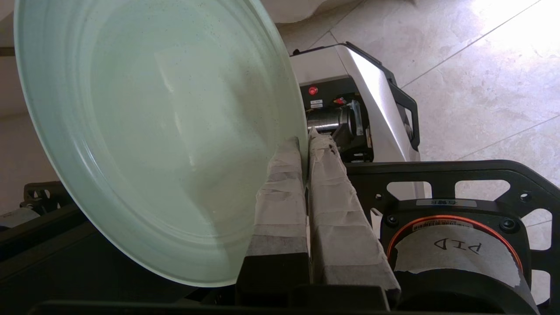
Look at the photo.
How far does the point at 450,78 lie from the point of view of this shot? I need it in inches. 37.9 in.
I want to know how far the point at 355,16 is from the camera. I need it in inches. 40.1 in.
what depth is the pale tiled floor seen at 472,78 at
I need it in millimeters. 936 mm.
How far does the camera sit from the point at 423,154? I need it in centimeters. 108.5 cm.
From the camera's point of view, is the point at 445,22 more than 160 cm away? No.
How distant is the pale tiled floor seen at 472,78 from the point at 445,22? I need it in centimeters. 20.8 cm.
